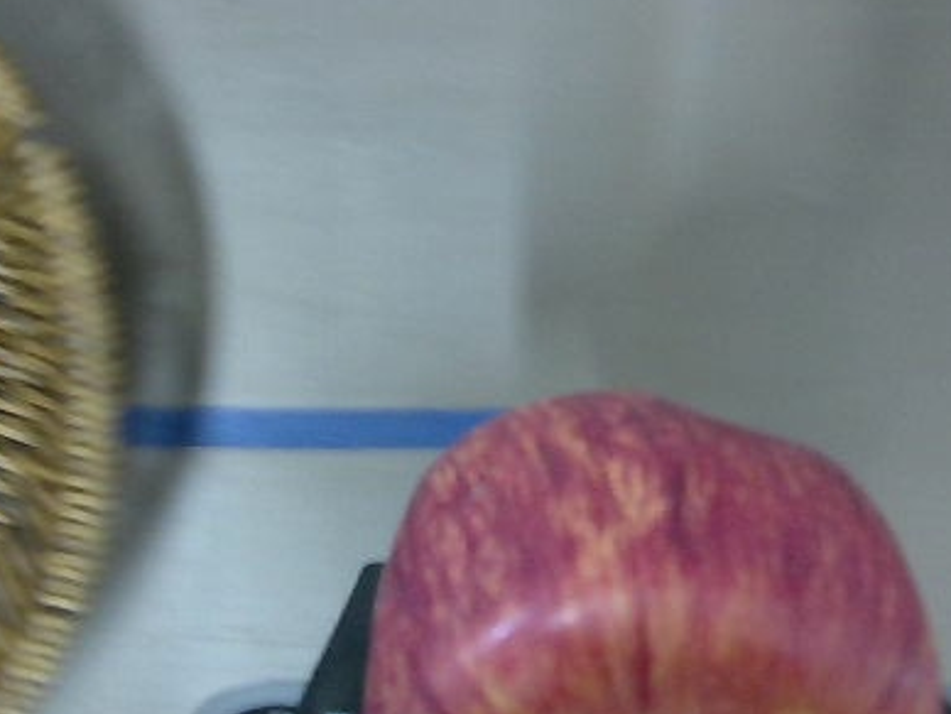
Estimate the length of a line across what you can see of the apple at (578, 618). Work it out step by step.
Physical size ≈ 5.5 cm
Edge pixels: (373, 618), (925, 618)
Apparent size = 925 − 373 = 552 px
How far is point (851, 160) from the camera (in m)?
0.255
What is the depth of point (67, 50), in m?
0.261
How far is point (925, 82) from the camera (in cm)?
25.2
